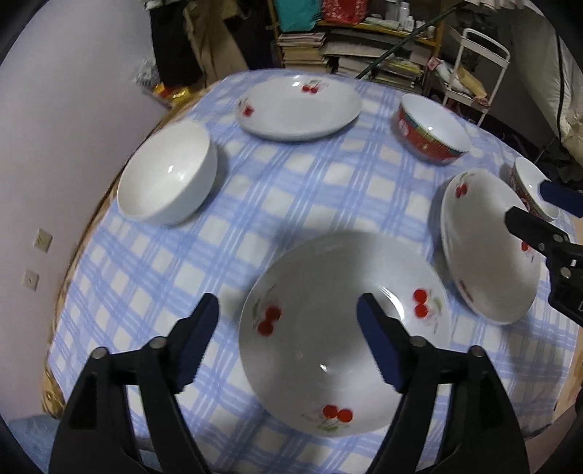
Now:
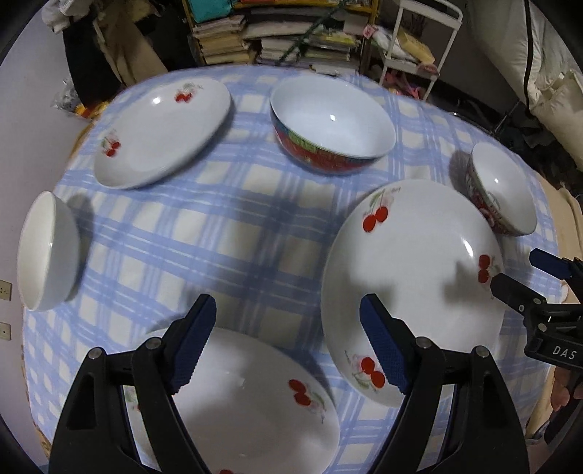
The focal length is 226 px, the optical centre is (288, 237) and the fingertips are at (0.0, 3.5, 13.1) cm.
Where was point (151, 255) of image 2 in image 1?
[303, 189]
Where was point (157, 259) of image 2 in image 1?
[309, 192]
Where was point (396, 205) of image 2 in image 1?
[472, 184]
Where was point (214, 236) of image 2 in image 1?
[362, 183]
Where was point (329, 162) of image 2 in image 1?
[437, 150]
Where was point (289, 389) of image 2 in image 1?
[412, 302]
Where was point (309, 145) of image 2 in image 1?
[429, 136]
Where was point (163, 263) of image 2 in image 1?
[314, 196]
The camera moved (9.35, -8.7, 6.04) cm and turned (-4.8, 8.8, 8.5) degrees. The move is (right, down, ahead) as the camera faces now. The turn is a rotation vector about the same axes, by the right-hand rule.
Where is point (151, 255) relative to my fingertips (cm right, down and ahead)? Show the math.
In image 1: (303, 189)
Lens distortion: too large to triangulate
Estimated depth: about 17.6 cm
Right of the camera: about -12.4 cm
Down from the camera: about 1.6 cm
From the fingertips = (right, down, depth) - fingertips = (-12.4, 1.6, 17.6) - (0.0, 3.5, 13.1) = (-12.4, -1.9, 4.5) cm
Would closing now pinch that exact spot? no
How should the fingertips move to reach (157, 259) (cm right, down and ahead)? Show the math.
In image 1: (309, 192)
Lens distortion: too large to triangulate
Estimated depth: about 17.5 cm
Right of the camera: about -11.6 cm
Down from the camera: about 2.0 cm
From the fingertips = (right, down, depth) - fingertips = (-11.6, 2.0, 17.5) - (0.0, 3.5, 13.1) = (-11.6, -1.5, 4.4) cm
Would closing now pinch that exact spot? no
